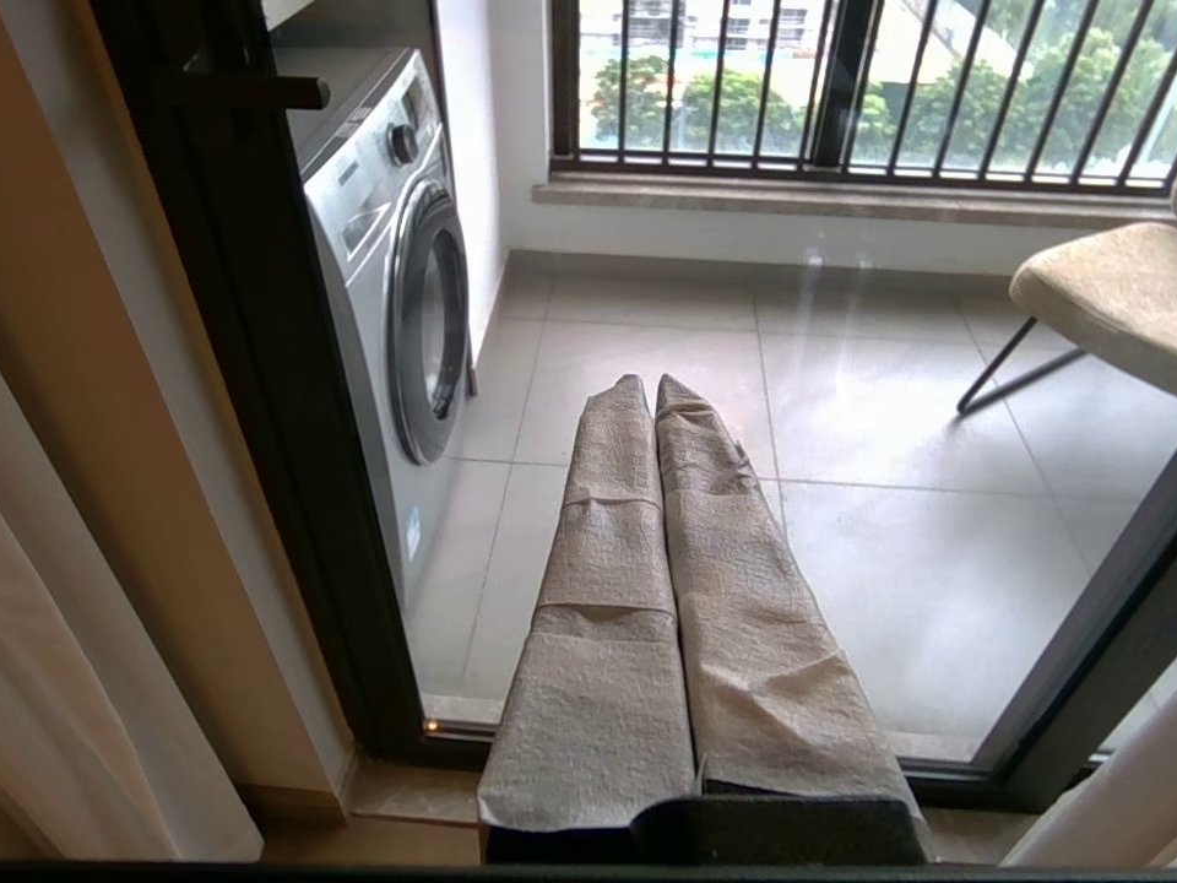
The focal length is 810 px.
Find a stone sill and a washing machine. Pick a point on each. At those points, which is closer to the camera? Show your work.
Stone sill: at (578, 188), depth ≈ 209.1 cm
Washing machine: at (365, 142), depth ≈ 104.8 cm
Depths: 104.8 < 209.1
Answer: washing machine
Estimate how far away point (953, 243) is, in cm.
208.9
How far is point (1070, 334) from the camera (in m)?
1.554
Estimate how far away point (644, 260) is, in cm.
221.3
